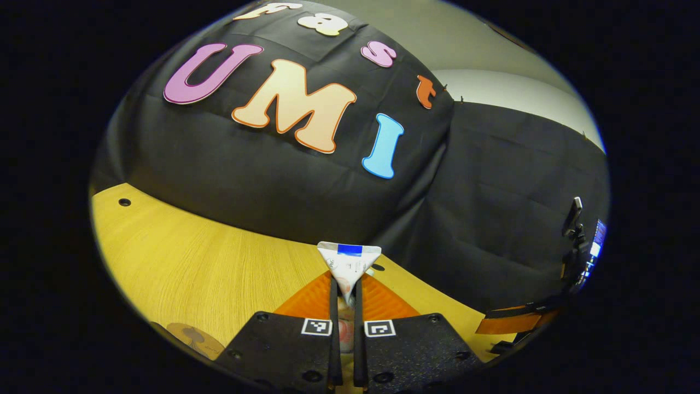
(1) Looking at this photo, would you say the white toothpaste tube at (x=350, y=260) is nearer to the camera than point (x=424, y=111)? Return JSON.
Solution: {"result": true}
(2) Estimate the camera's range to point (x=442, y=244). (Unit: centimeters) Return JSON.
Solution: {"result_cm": 67.2}
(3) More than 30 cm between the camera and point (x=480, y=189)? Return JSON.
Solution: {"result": true}
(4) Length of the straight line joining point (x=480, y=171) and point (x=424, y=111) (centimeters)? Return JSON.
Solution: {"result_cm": 40.4}
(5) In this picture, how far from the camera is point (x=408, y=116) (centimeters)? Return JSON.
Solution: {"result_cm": 62.8}
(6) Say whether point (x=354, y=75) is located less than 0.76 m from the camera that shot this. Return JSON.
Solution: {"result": true}
